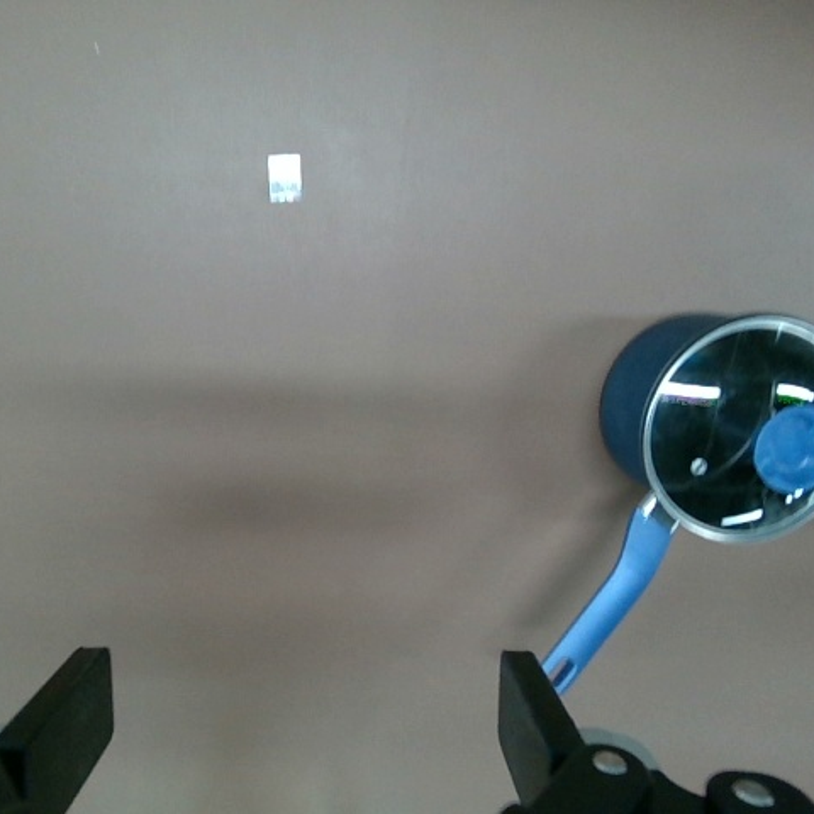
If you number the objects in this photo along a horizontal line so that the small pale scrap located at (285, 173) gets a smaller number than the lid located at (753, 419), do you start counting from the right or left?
Left.
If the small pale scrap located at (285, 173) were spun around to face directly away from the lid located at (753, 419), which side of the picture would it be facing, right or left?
Left.
